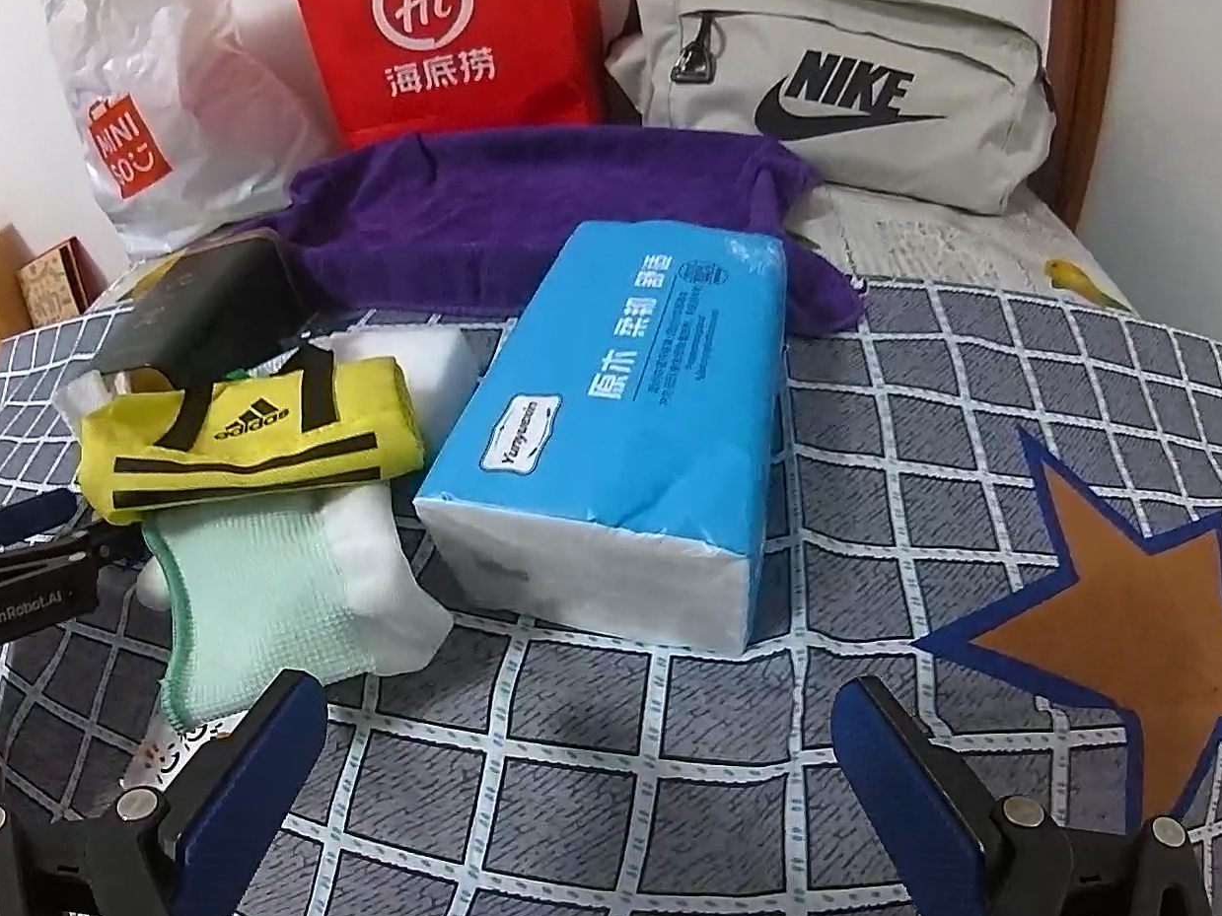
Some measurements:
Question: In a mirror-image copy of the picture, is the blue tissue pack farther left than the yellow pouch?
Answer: Yes

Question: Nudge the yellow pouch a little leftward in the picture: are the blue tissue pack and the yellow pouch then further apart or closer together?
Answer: Further apart

